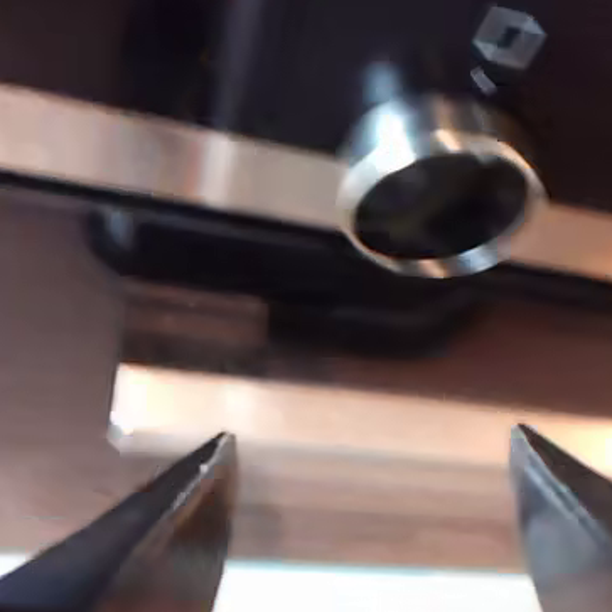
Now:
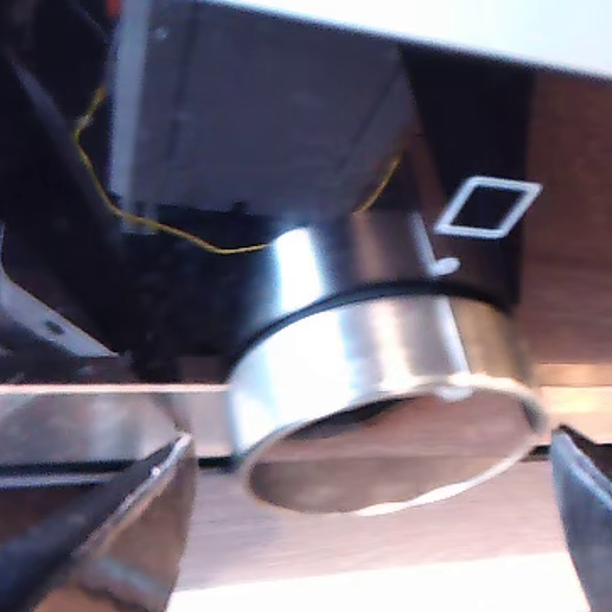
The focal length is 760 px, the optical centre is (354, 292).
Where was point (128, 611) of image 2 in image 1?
on the gripper
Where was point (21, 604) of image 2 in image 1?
on the gripper
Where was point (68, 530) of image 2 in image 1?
on the gripper
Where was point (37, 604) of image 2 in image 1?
on the gripper
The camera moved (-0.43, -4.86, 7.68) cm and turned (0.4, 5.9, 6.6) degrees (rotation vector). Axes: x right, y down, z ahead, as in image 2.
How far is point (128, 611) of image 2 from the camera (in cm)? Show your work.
In image 1: it moves with the camera, so can't triangulate
Depth ~ 10.3 cm
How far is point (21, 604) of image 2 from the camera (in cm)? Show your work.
In image 1: it moves with the camera, so can't triangulate
Depth ~ 8.0 cm
